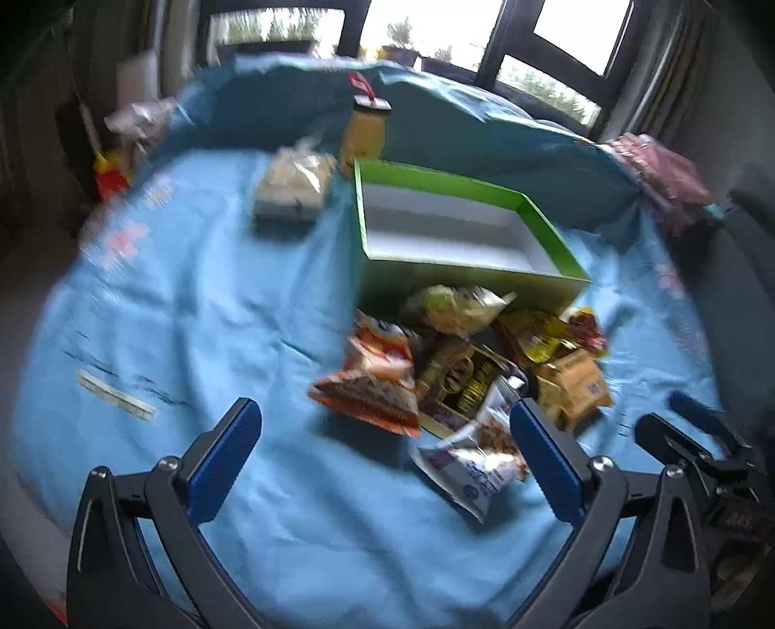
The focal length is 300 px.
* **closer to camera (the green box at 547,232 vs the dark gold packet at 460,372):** the dark gold packet
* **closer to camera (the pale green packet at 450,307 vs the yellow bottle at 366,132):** the pale green packet
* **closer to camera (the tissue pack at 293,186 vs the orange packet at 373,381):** the orange packet
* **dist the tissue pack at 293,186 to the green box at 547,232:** 34.4 cm
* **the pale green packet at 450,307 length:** 8.0 cm
